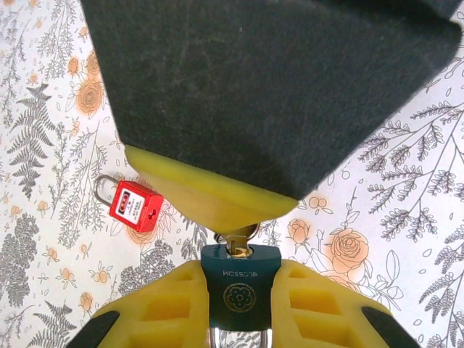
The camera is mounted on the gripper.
If you stuck a marker halfway between the dark teal padlock @ (239, 280) and the small red padlock @ (135, 204), which side of the marker would the small red padlock @ (135, 204) be on, left or right?
1: left
2: right
1
Moving a pointer rightward across the image, is the dark teal padlock @ (239, 280) reached after the small red padlock @ (135, 204)?
1: yes
2: no
1
First claim: the dark teal padlock @ (239, 280) is closer to the camera than the small red padlock @ (135, 204). Second claim: the small red padlock @ (135, 204) is closer to the camera than the dark teal padlock @ (239, 280). Which should be accepted, the first claim or the second claim?
1: the first claim
2: the second claim
1
Assuming the small red padlock @ (135, 204) and the dark teal padlock @ (239, 280) were identical in real size, which would cover more pixels, the dark teal padlock @ (239, 280) or the small red padlock @ (135, 204)?
1: the dark teal padlock
2: the small red padlock
1
